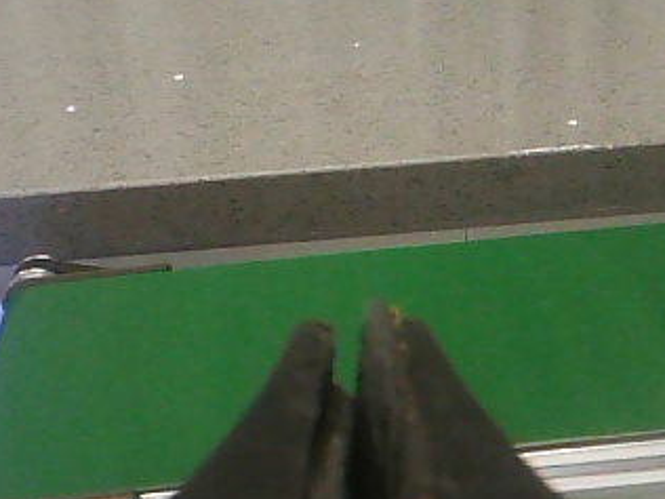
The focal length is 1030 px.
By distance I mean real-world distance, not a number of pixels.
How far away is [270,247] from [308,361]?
1.494 feet

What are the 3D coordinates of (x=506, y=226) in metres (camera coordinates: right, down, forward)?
(0.095, -0.013, 0.565)

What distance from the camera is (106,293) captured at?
499 mm

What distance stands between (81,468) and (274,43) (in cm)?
40.8

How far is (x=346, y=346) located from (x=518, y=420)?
0.084 m

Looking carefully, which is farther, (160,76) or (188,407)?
(160,76)

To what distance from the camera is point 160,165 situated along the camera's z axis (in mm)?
561

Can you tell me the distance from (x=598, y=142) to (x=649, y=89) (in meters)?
0.085

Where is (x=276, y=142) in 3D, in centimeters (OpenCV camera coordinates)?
(-3.2, -6.1, 57.9)

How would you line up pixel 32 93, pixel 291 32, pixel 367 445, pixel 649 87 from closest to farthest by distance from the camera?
pixel 367 445 → pixel 649 87 → pixel 32 93 → pixel 291 32

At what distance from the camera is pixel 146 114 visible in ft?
2.055

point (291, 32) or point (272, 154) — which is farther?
point (291, 32)

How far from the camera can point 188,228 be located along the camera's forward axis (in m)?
0.557

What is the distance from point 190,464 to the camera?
0.395 m

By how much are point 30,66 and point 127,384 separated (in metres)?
0.356

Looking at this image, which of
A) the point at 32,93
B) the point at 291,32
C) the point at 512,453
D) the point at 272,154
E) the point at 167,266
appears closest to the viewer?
the point at 512,453

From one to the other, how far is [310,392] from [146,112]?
549mm

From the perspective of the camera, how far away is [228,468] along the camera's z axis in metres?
0.088

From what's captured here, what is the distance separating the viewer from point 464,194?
555 millimetres

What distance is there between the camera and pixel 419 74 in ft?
2.158

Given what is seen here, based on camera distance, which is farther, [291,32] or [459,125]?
[291,32]

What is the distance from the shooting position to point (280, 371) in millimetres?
108

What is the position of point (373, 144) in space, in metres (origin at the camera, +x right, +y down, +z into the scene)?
(0.023, -0.058, 0.568)
